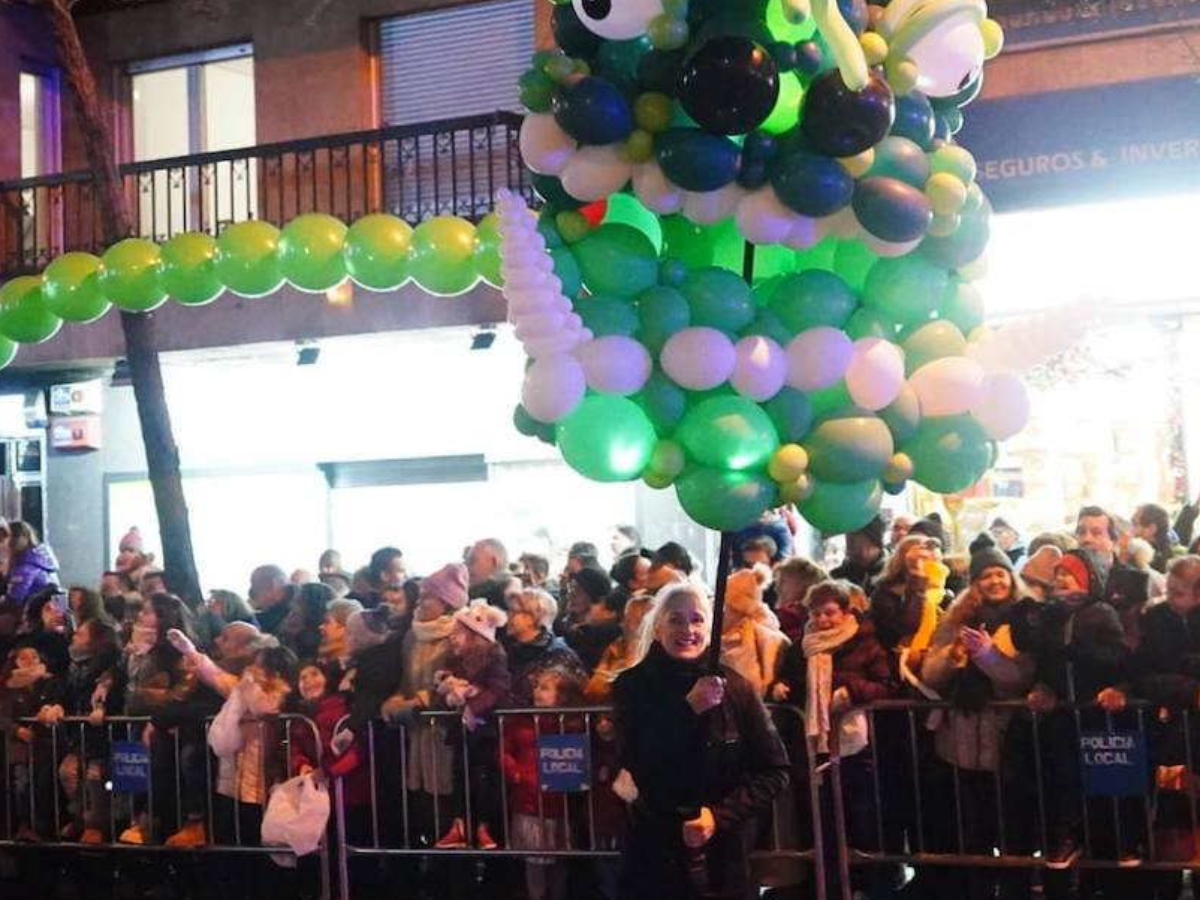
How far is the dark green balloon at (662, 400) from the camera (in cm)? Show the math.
Opposite edges: (638, 393), (679, 424)
Real size ≈ 16.2 cm
Apparent size = √((679 - 638)² + (424 - 393)²) = 51 px
Focal length ≈ 1940 px
Distance from the camera = focal length × real size / apparent size = 1940 × 16.2 / 51 = 616.2 cm
